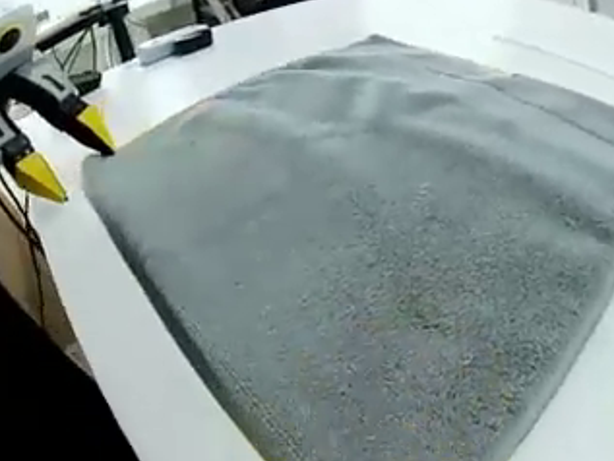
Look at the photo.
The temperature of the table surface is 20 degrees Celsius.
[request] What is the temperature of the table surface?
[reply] The temperature of the table surface is 20 degrees Celsius.
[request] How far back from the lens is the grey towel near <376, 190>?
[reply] approx. 22.1 centimetres
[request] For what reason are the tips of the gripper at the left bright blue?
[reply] The tips of the gripper at the left are yellow, not blue.
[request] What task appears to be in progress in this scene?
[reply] A robot appears to be handling or folding a piece of fabric on a table.
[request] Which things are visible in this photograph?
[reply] Grey cloth, white table, yellow-tipped gripper, small black-and-white object, cables.
